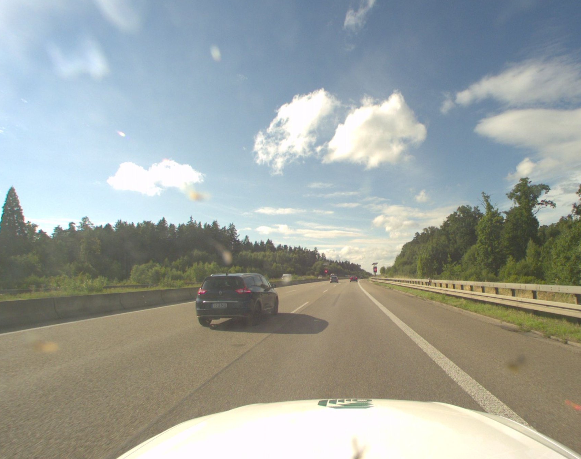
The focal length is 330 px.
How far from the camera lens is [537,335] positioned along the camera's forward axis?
7199mm

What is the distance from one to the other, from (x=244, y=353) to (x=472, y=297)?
11.2 m

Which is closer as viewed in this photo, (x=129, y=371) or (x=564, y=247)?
(x=129, y=371)

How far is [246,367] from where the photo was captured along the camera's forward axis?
550 cm

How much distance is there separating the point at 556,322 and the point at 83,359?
1118cm

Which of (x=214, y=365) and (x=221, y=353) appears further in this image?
(x=221, y=353)

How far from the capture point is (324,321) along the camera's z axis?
35.5ft

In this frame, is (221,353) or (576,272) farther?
(576,272)

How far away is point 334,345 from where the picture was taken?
22.6 feet

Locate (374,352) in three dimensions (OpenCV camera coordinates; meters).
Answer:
(1.66, 2.37, 6.10)

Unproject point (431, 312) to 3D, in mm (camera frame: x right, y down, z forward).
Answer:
(5778, 3290, 12499)

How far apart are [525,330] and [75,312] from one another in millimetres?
15992

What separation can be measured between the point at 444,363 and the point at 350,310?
889cm

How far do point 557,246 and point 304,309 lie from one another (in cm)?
2728

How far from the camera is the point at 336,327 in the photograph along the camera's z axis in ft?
30.6

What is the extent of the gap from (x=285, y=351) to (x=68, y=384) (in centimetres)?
340

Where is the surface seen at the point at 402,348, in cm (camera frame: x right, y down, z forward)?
(232, 241, 632)

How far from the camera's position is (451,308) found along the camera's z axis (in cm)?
1408

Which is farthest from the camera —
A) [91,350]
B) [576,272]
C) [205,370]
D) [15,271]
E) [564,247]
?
[15,271]

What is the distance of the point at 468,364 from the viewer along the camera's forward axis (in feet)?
16.1

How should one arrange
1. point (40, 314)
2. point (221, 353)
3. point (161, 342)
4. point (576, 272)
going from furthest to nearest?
point (576, 272), point (40, 314), point (161, 342), point (221, 353)

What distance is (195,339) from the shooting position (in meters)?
8.26

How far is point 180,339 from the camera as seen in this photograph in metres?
8.33
